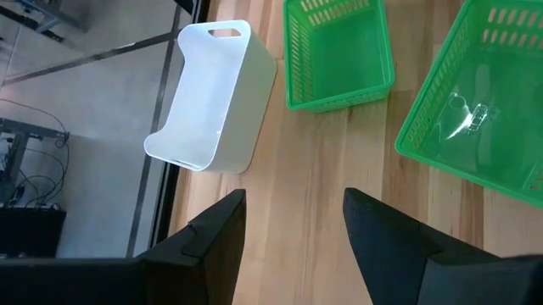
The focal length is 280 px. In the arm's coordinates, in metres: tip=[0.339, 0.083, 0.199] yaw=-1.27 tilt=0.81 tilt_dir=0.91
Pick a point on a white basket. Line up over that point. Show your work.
White basket: pixel (204, 141)
Going straight down, the gripper lands at: (389, 222)
Error right in the picture ≈ -0.264 m
Error up in the picture ≈ 0.135 m
Picture right, in the arm's axes = (cos(yaw), sin(yaw)) = (cos(-1.27), sin(-1.27)) = (0.296, -0.955)
Picture up, in the arm's axes = (-sin(yaw), cos(yaw)) = (0.955, 0.296)
Move = error right × picture right + error up × picture up = -0.264 × (0.296, -0.955) + 0.135 × (0.955, 0.296) = (0.051, 0.292) m
Target = tip + move = (0.339, 0.083) + (0.051, 0.292) = (0.390, 0.375) m
Distance to move = √(0.051² + 0.292²) = 0.296 m
Already lined up (within 0.02 m)? 0.296 ≥ 0.02, so no
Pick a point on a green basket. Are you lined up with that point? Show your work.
Green basket: pixel (338, 55)
Going straight down, the gripper lands at: (389, 222)
Error right in the picture ≈ -0.036 m
Error up in the picture ≈ 0.210 m
Picture right, in the arm's axes = (cos(yaw), sin(yaw)) = (cos(-1.27), sin(-1.27)) = (0.296, -0.955)
Picture up, in the arm's axes = (-sin(yaw), cos(yaw)) = (0.955, 0.296)
Move = error right × picture right + error up × picture up = -0.036 × (0.296, -0.955) + 0.210 × (0.955, 0.296) = (0.190, 0.097) m
Target = tip + move = (0.339, 0.083) + (0.190, 0.097) = (0.529, 0.180) m
Distance to move = √(0.190² + 0.097²) = 0.213 m
Lined up (within 0.02 m)? 0.213 ≥ 0.02, so no
